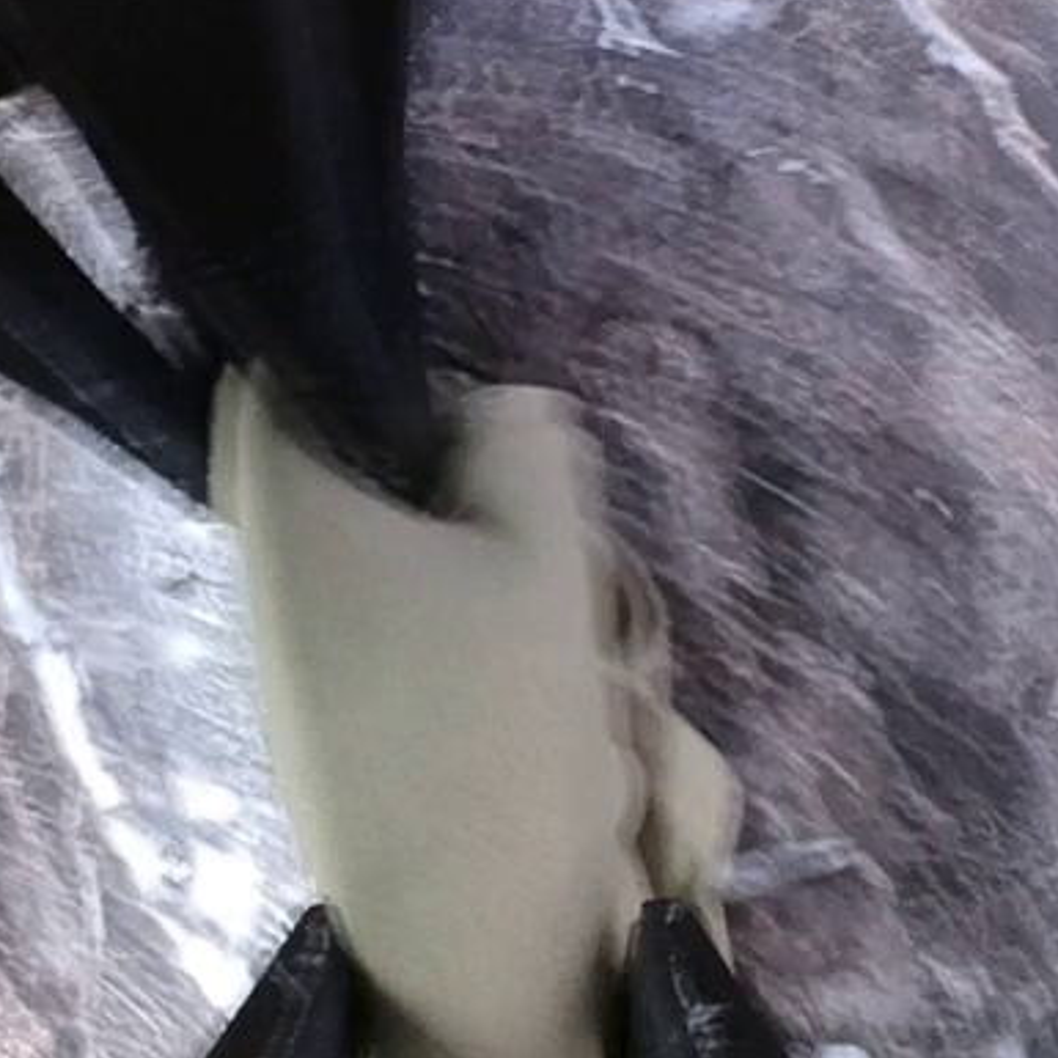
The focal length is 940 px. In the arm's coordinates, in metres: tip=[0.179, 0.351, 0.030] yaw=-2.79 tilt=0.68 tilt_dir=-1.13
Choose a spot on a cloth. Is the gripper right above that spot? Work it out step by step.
Cloth: at (493, 773)
Spot straight below the gripper: (491, 989)
Error right in the picture ≈ 0.002 m
Error up in the picture ≈ 0.026 m
Picture right, in the arm's axes = (cos(yaw), sin(yaw)) = (cos(-2.79), sin(-2.79)) = (-0.939, -0.344)
Picture up, in the arm's axes = (-sin(yaw), cos(yaw)) = (0.344, -0.939)
Move = error right × picture right + error up × picture up = 0.002 × (-0.939, -0.344) + 0.026 × (0.344, -0.939) = (0.007, -0.025) m
Target = tip + move = (0.179, 0.351) + (0.007, -0.025) = (0.186, 0.326) m
Distance to move = √(0.007² + (-0.025)²) = 0.026 m
Lined up (within 0.02 m)? 0.026 ≥ 0.02, so no
